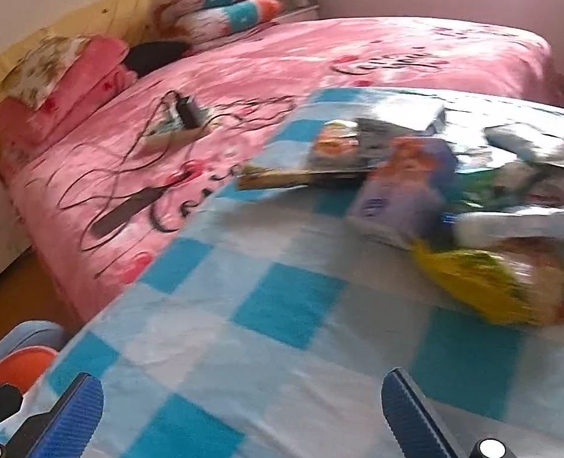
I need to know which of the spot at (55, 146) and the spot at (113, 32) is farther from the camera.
The spot at (113, 32)
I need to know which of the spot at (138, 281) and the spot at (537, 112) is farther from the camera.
The spot at (537, 112)
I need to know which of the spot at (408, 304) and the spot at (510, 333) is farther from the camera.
The spot at (408, 304)
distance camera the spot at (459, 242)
About 196 millimetres
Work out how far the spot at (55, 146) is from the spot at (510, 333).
About 1574 millimetres
